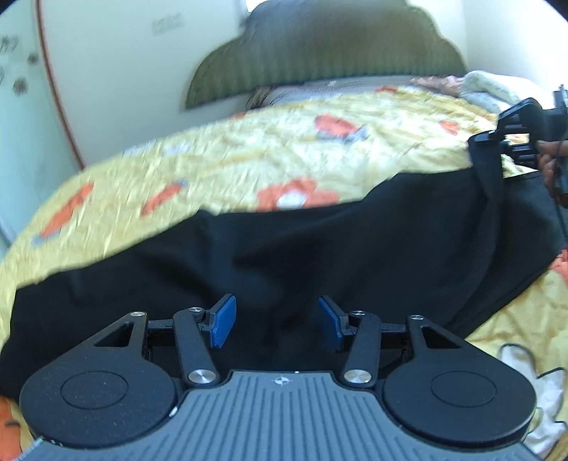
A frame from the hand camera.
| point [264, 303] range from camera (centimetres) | 19.1 |
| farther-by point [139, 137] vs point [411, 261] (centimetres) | 111.6 |
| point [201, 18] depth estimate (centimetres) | 101.9 |
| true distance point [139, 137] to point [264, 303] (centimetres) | 152.5 |
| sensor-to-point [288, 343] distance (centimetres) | 16.3 |
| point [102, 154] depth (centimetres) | 128.6 |
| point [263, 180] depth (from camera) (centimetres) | 36.2 |
